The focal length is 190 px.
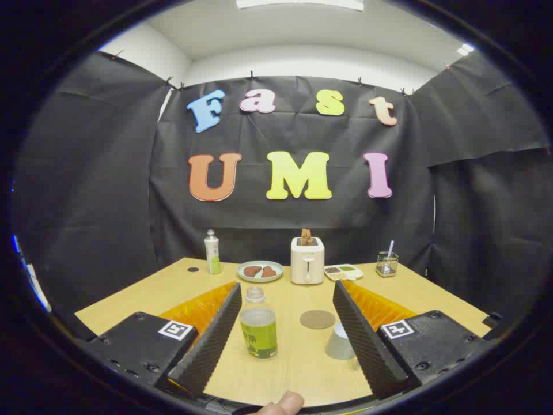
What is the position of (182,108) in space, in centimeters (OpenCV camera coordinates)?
(-66.0, -77.5, 97.0)

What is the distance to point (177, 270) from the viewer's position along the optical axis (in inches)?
27.79

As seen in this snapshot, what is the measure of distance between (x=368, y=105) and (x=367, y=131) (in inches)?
11.73

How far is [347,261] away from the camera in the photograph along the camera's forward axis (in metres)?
0.909

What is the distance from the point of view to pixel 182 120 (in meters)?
0.966

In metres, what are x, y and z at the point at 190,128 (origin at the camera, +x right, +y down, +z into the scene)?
(-0.557, -0.577, 0.987)

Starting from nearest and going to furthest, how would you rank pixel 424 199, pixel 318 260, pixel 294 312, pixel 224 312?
pixel 224 312
pixel 294 312
pixel 318 260
pixel 424 199

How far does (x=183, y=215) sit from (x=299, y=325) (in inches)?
33.52

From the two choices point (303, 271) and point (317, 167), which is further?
point (317, 167)

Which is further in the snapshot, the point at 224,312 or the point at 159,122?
the point at 159,122

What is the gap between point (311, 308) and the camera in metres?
0.445

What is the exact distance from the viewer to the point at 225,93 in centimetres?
101.7

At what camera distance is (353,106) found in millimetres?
1006

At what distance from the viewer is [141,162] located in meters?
0.838

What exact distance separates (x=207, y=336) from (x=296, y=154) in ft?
3.335

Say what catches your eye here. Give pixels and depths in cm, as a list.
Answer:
- bottle (258, 325): 21.0 cm

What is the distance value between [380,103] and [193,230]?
1576 mm

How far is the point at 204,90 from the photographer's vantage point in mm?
994
